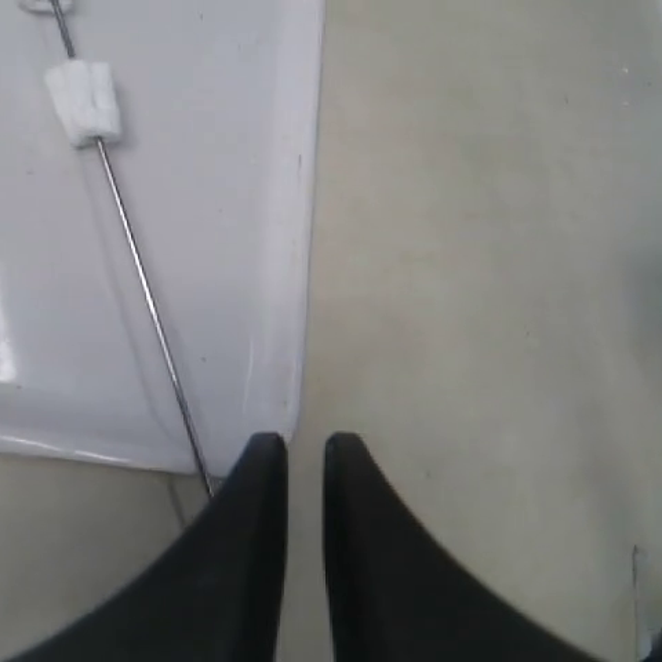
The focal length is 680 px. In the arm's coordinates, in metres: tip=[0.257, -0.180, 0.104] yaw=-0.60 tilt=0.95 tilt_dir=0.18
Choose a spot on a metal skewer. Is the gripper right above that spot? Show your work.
Metal skewer: pixel (191, 430)
Spot straight below the gripper: (31, 477)
Gap right in the image ≈ 0.052 m
Gap up in the image ≈ 0.015 m
Image right, in the arm's axes = (cos(yaw), sin(yaw)) = (cos(-0.60), sin(-0.60)) = (0.825, -0.565)
Image up, in the arm's axes = (-sin(yaw), cos(yaw)) = (0.565, 0.825)
Move = gap right × image right + gap up × image up = 0.052 × (0.825, -0.565) + 0.015 × (0.565, 0.825) = (0.051, -0.017) m
Target = tip + move = (0.257, -0.180) + (0.051, -0.017) = (0.308, -0.197) m
Distance to move = √(0.051² + (-0.017)²) = 0.054 m
Lined up (within 0.02 m)? 0.054 ≥ 0.02, so no
